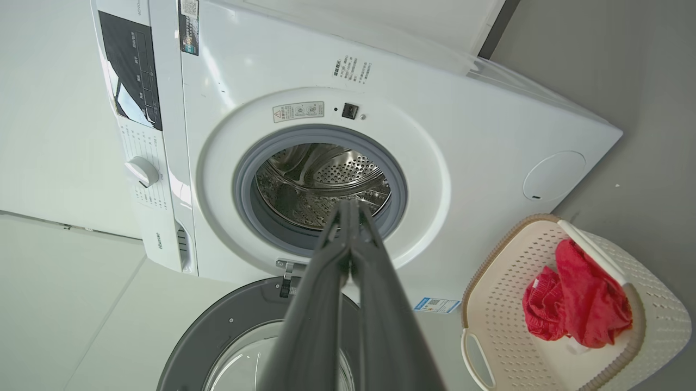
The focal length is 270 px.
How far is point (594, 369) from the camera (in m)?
0.408
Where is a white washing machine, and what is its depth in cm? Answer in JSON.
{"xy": [281, 120], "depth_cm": 43.3}
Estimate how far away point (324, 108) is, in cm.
42.2
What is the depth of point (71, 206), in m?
1.363
